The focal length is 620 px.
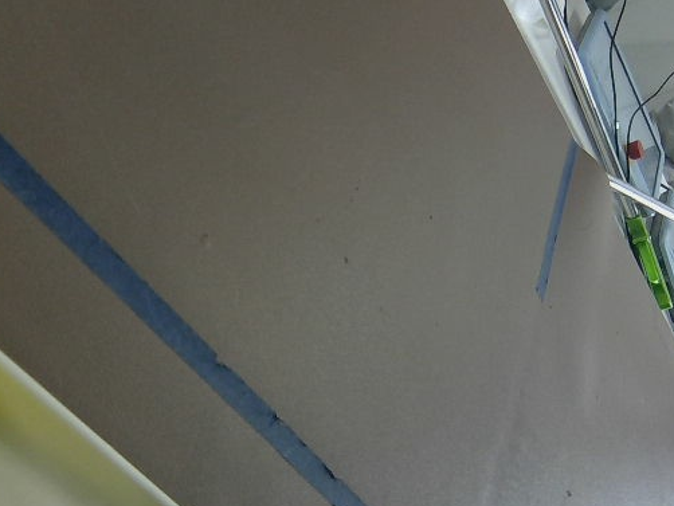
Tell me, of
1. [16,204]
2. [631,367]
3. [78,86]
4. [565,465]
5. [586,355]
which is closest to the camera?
[16,204]

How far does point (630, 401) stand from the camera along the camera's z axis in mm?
482

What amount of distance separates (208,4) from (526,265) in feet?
0.82

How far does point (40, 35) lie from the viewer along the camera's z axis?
0.18m

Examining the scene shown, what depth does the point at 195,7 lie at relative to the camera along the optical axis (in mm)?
231

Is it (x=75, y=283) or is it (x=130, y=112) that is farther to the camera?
(x=130, y=112)

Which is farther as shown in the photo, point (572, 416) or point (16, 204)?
point (572, 416)

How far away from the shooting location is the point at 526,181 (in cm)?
42.6

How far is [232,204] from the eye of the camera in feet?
0.72

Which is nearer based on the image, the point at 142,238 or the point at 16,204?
the point at 16,204

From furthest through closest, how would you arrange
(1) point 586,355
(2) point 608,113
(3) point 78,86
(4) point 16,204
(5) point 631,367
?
(2) point 608,113 → (5) point 631,367 → (1) point 586,355 → (3) point 78,86 → (4) point 16,204

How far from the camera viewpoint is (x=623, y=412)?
1.520 ft

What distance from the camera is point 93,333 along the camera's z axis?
0.558 ft

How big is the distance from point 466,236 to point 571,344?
5.34 inches

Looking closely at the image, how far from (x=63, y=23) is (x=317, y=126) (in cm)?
10.8

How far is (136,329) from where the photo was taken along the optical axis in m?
0.18

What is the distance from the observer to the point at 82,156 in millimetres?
182

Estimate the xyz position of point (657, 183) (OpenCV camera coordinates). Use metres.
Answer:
(0.533, -0.116, 1.035)

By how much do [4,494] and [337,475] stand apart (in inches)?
4.56

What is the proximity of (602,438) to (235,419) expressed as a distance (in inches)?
12.52

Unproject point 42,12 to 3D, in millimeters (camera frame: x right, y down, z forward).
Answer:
(-85, -69, 184)

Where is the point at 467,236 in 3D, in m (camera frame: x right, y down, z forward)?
(0.072, -0.009, 0.344)

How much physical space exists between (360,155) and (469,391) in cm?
12.8
